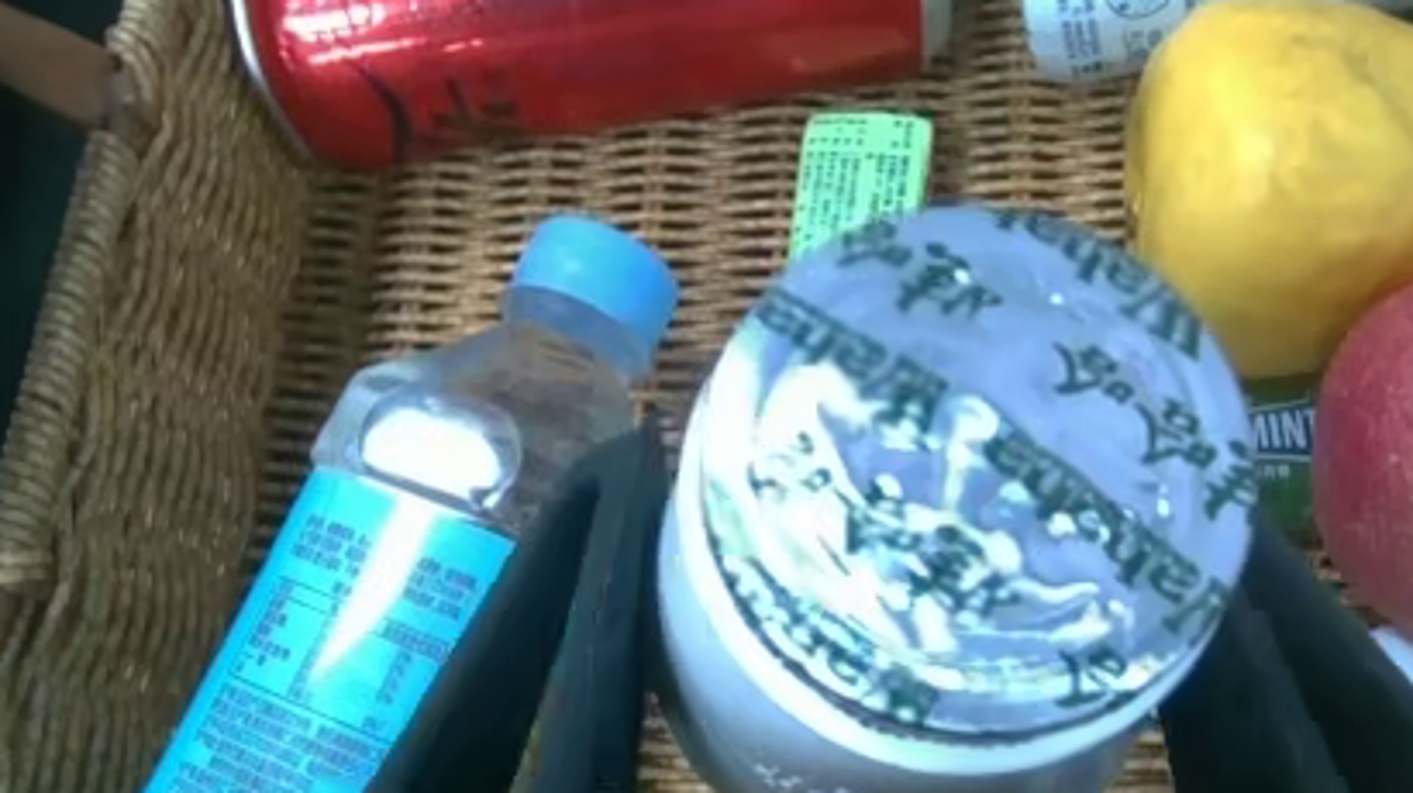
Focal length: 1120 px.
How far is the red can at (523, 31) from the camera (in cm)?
23.8
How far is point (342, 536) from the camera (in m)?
0.190
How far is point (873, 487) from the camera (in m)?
0.087
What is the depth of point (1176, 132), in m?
0.206
